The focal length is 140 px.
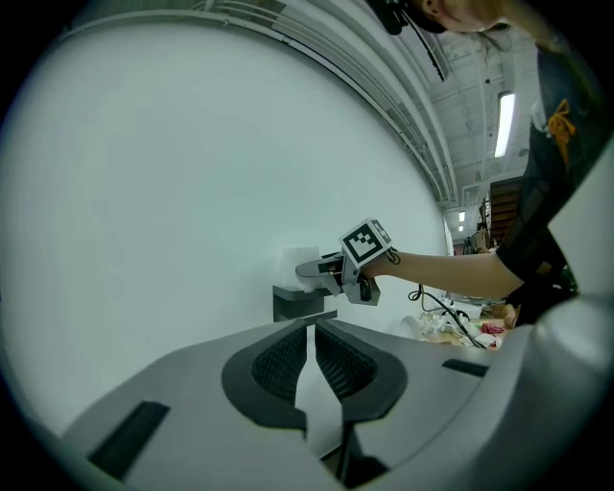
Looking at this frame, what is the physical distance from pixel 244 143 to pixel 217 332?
0.493 m

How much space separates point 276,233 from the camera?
14.93 inches

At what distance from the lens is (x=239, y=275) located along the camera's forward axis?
1.026 feet

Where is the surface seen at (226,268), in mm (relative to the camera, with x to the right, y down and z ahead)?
(-185, 49, 299)

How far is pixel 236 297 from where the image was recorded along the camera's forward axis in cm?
30.3

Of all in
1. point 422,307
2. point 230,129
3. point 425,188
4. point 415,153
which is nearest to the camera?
point 230,129

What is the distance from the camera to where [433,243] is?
170.2cm

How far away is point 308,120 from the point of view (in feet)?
1.646

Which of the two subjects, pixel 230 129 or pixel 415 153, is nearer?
pixel 230 129

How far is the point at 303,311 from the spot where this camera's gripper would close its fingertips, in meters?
0.292

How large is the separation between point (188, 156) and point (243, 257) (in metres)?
0.286

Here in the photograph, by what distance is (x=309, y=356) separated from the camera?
0.391m

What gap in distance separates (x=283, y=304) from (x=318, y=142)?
0.610 meters

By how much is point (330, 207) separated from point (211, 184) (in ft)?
1.241

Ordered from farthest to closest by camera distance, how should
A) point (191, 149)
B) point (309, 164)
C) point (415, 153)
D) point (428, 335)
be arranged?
point (415, 153) → point (428, 335) → point (309, 164) → point (191, 149)

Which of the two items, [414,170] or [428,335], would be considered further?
[414,170]

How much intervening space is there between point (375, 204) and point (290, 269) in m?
0.622

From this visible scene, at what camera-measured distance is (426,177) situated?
6.983 ft

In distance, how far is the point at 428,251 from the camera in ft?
4.736

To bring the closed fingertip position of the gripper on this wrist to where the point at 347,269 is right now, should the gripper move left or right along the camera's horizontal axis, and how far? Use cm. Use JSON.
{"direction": "right", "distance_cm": 6.3}

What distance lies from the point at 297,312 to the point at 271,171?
1.318 ft

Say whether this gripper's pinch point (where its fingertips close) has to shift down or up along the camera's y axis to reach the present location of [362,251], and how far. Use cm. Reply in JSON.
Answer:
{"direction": "up", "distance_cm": 4.4}

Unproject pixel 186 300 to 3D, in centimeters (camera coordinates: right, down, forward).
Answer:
(-25.7, 11.4, 24.0)

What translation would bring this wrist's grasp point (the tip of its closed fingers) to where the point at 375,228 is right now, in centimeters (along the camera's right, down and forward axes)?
(10.6, -8.4, 12.5)

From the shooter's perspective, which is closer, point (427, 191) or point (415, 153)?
point (415, 153)

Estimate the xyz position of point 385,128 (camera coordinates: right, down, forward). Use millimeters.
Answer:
(771, -1197, 1134)

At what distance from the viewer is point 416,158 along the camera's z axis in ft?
5.746
